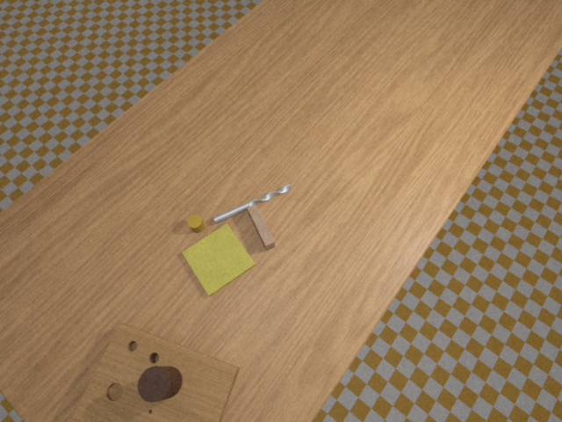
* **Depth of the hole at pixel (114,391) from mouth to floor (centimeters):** 0.8
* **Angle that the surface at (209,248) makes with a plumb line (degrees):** 90
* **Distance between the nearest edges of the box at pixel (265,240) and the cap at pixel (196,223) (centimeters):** 6.6
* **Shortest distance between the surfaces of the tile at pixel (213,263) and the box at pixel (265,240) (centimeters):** 2.4
